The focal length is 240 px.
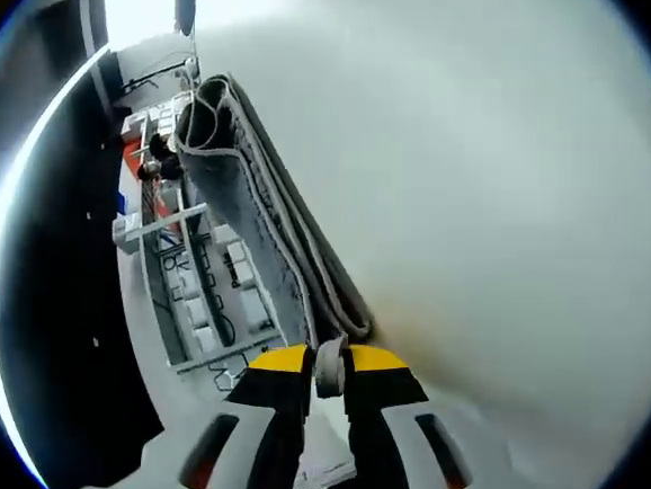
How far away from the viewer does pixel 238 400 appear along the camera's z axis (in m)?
0.06

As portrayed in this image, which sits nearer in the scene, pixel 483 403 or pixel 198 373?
pixel 483 403

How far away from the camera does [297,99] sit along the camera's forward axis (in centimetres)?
10.4

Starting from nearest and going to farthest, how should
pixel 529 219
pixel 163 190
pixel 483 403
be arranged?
pixel 529 219 → pixel 483 403 → pixel 163 190

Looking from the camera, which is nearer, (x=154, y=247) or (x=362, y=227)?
(x=362, y=227)

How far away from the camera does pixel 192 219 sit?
9.127ft

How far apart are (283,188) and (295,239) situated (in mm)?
37

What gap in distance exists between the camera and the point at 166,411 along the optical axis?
5.857 feet

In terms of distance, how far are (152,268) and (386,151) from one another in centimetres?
297.5

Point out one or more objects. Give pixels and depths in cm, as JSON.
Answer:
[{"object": "towel", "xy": [265, 207], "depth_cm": 15.6}]

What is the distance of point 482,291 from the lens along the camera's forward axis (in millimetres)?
51

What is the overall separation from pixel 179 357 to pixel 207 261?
4.171ft

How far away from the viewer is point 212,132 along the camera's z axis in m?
0.21

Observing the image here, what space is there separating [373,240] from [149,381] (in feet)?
10.58

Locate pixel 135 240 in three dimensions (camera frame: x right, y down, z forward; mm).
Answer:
(-2336, -38, 2257)

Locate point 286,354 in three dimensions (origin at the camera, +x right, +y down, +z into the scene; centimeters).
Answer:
(-1.7, 4.8, 9.5)

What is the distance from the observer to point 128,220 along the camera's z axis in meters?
2.17

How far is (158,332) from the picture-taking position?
1.75 meters
